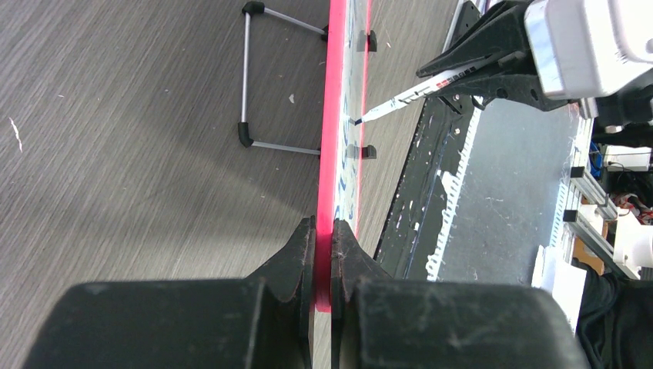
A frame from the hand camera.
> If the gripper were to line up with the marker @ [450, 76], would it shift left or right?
right
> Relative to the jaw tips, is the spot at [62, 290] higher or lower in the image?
lower
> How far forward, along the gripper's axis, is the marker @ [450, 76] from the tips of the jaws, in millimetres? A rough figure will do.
136
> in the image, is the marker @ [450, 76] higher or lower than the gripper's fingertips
higher
